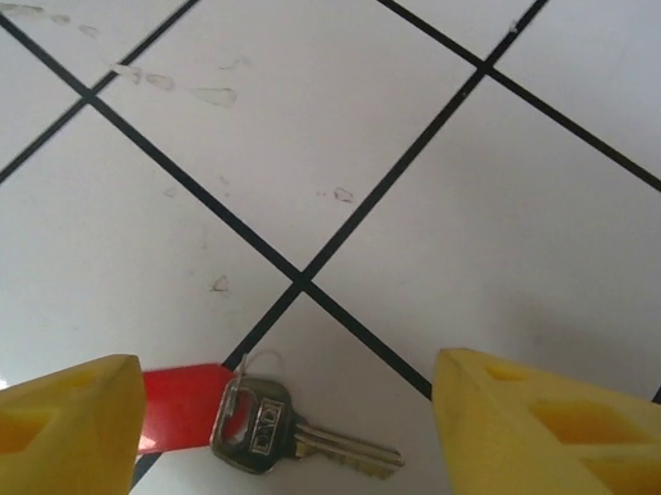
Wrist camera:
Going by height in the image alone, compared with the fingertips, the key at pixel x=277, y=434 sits lower.
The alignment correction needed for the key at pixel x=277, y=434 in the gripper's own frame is 2 millimetres to the left and 52 millimetres down.
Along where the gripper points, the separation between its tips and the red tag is 37 millimetres.
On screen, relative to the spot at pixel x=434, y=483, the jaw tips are higher.
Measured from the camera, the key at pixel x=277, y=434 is 142 millimetres away.
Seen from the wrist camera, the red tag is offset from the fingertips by 29 millimetres to the left.
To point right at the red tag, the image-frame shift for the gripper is down.
